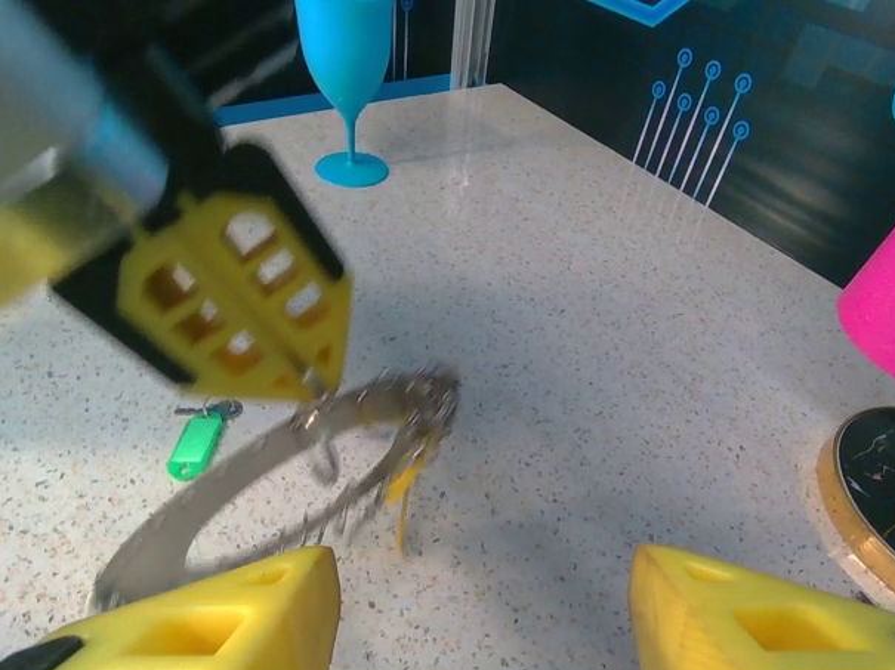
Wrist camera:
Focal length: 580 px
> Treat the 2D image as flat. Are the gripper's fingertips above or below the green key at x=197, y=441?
In the 2D image, the gripper's fingertips are below the green key at x=197, y=441.
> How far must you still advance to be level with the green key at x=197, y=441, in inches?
Looks like 8.5 in.
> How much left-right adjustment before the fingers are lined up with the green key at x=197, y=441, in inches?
6.6 in to the left, approximately.
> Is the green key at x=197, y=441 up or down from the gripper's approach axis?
You'd move down.
